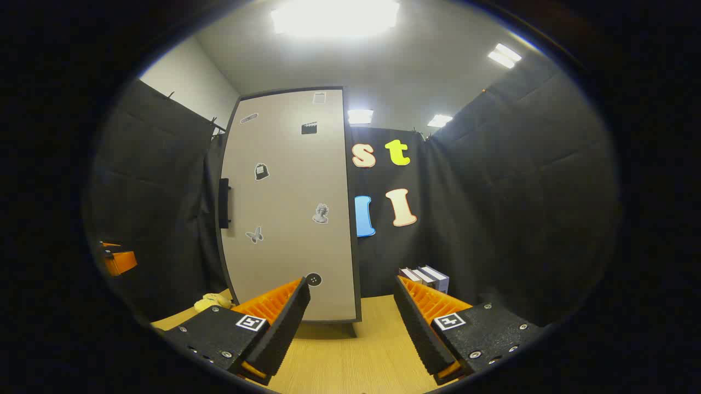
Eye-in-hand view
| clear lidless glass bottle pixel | not in frame |
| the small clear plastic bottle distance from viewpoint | not visible |
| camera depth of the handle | 374 mm |
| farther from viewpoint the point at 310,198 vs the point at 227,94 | the point at 227,94 |
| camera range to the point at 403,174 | 1348 mm |
